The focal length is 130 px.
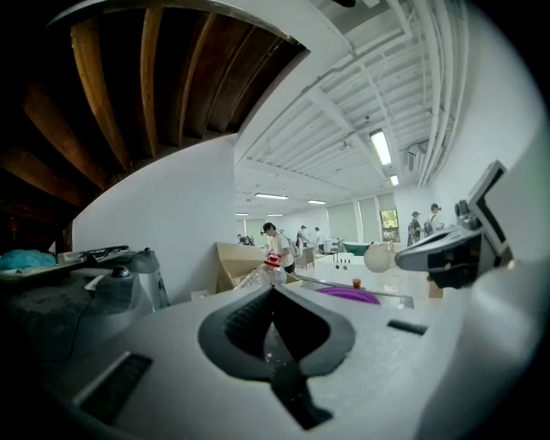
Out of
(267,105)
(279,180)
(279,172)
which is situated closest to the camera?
(267,105)

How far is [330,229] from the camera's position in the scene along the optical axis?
198.28 inches

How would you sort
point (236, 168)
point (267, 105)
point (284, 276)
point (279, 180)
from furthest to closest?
point (279, 180), point (236, 168), point (267, 105), point (284, 276)

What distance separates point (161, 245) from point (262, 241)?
5052 millimetres

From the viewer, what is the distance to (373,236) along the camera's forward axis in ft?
13.776

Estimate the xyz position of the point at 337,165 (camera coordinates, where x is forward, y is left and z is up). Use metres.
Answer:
(2.747, -1.539, 1.296)

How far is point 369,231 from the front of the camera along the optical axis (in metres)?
4.316

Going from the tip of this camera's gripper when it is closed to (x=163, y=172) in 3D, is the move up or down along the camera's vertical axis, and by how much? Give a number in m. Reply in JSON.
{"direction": "up", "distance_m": 0.514}

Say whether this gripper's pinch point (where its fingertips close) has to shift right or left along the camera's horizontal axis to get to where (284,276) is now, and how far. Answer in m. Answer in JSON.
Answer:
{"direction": "right", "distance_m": 0.084}

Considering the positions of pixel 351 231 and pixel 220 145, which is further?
pixel 351 231

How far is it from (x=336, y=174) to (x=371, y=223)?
2.679 metres

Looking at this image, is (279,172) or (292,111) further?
(279,172)

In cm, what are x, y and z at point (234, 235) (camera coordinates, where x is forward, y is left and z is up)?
(146.0, 44.1, -18.4)

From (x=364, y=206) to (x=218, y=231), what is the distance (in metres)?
5.324

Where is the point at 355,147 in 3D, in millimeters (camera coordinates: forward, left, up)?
(2008, -1563, 1371)

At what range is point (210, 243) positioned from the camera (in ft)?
4.146

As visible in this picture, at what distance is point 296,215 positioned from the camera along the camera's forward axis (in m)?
5.448

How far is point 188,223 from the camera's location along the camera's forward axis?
45.03 inches

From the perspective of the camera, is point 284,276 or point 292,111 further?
point 292,111

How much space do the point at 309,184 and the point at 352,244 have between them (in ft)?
9.698

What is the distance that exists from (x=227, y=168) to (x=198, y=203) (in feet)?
1.888

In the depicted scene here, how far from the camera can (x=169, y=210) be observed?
1.030 meters

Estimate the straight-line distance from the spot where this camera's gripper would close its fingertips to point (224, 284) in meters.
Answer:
0.933

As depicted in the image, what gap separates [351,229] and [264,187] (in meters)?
3.628

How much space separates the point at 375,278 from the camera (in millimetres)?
2174

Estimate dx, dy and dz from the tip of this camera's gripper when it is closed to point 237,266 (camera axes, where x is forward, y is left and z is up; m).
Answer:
(1.085, 0.344, -0.402)

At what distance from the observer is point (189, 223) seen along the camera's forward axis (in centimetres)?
114.8
